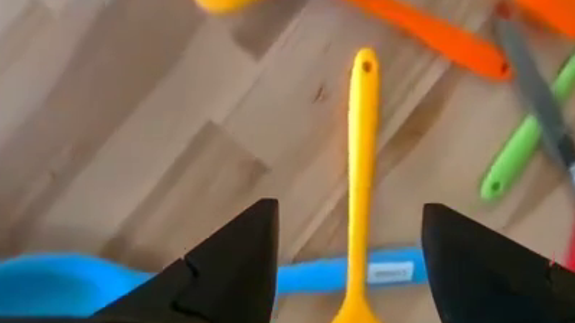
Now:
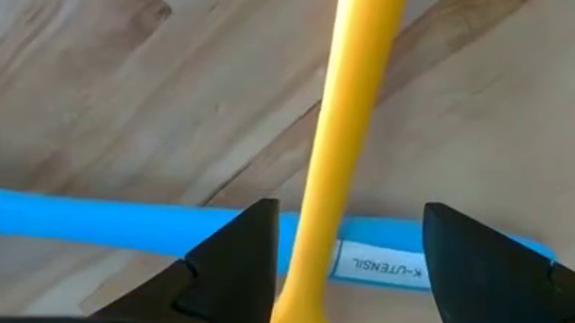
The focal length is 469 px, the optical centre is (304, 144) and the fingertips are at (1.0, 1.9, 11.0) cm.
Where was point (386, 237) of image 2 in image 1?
[387, 257]
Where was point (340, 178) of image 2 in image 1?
[363, 225]
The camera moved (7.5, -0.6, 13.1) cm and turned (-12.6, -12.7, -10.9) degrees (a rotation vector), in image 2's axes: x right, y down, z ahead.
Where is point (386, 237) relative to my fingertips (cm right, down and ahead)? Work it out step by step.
Same point in image 1: (387, 257)
Lens distortion: small
Without the rotation = (387, 257) rotated by (12.6, 12.7, 10.9) degrees = (481, 180)
Disparity in x = 481 - 386 = 95 px
Pixels from centre = 481 - 304 = 177 px
Depth = (focal length * move right - pixels from centre * move ahead) / disparity = (469 * 7.5 - 177 * 13.1) / 95 = (3517.5 - 2318.7) / 95 = 1198.8 / 95 = 12.6 cm
Right of the camera = (x - centre x) * depth / focal length = (386 - 304) * 12.6 / 469 = 2.2 cm
Down from the camera = (y - centre y) * depth / focal length = (237 - 144) * 12.6 / 469 = 2.5 cm
From the fingertips = (right, down, depth) - fingertips = (2.2, 2.5, 12.6) - (1.0, 1.9, 11.0) = (1.2, 0.6, 1.6) cm
Between the fingers? maybe
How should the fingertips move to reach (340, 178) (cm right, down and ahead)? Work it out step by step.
Same point in image 1: (363, 225)
Lens distortion: small
Without the rotation = (363, 225) rotated by (12.6, 12.7, 10.9) degrees = (464, 143)
Disparity in x = 464 - 340 = 124 px
Pixels from centre = 464 - 304 = 160 px
Depth = (focal length * move right - pixels from centre * move ahead) / disparity = (469 * 7.5 - 160 * 13.1) / 124 = (3517.5 - 2096) / 124 = 1421.5 / 124 = 11.5 cm
Right of the camera = (x - centre x) * depth / focal length = (340 - 304) * 11.5 / 469 = 0.9 cm
Down from the camera = (y - centre y) * depth / focal length = (178 - 144) * 11.5 / 469 = 0.8 cm
From the fingertips = (right, down, depth) - fingertips = (0.9, 0.8, 11.5) - (1.0, 1.9, 11.0) = (-0.1, -1.1, 0.5) cm
Between the fingers? maybe
